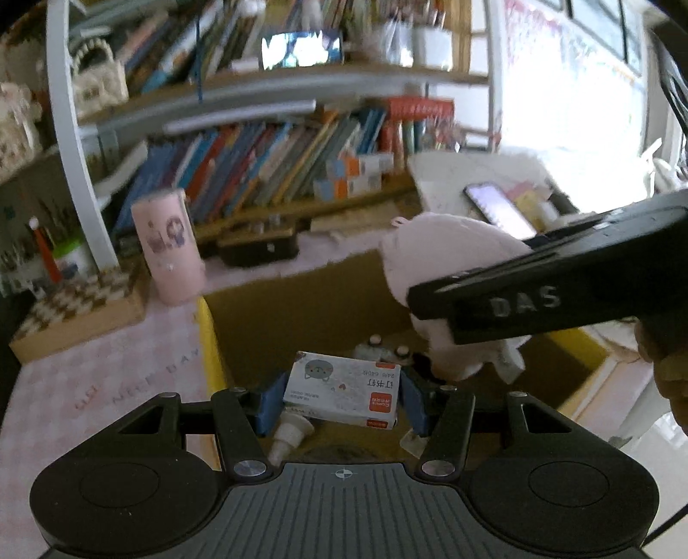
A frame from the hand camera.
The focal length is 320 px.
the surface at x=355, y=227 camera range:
607 millimeters
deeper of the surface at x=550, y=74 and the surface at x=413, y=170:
the surface at x=550, y=74
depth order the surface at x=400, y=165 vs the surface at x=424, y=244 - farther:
the surface at x=400, y=165
